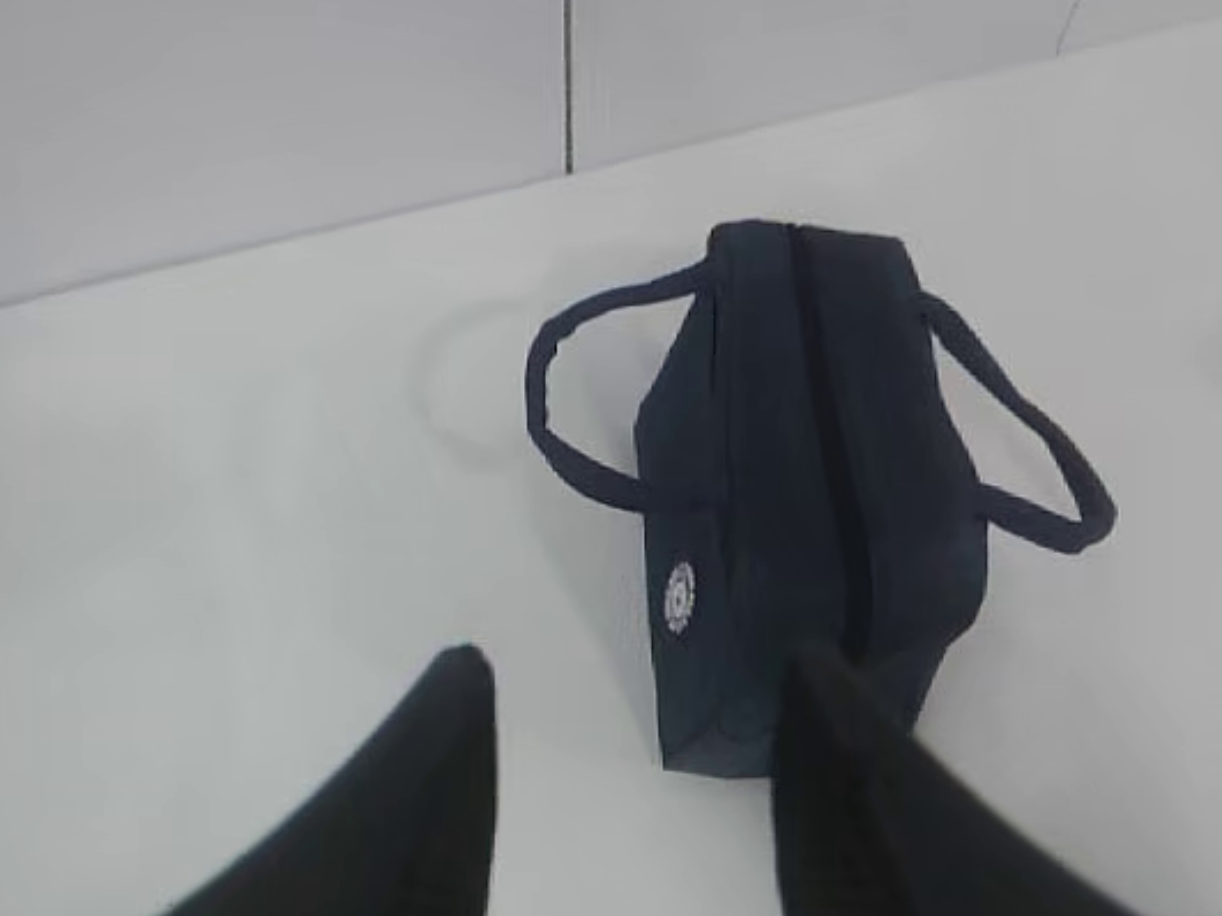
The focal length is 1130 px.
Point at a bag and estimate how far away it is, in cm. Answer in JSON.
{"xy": [811, 491], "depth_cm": 46.9}
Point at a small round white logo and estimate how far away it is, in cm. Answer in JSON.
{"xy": [682, 594], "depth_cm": 53.6}
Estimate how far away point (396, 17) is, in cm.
67.8
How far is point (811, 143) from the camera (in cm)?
84.9
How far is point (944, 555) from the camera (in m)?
0.452
